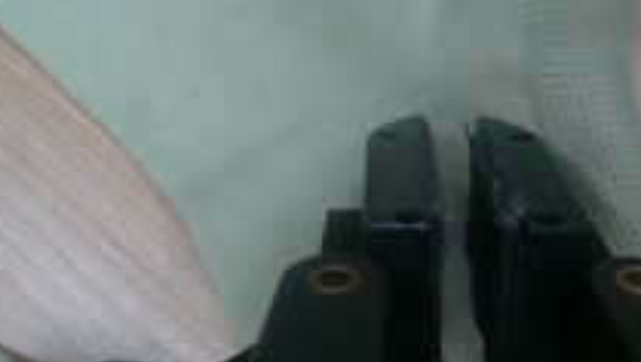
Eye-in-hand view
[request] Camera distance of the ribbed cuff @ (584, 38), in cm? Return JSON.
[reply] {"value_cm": 9.4}
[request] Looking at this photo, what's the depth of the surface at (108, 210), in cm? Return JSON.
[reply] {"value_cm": 11.9}
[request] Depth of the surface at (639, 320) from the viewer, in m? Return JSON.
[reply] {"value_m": 0.063}
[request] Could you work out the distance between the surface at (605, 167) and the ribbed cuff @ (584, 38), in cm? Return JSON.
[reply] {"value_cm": 1.9}
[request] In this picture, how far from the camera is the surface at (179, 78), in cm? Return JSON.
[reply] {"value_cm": 10.1}
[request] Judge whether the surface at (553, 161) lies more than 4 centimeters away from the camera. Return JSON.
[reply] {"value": true}
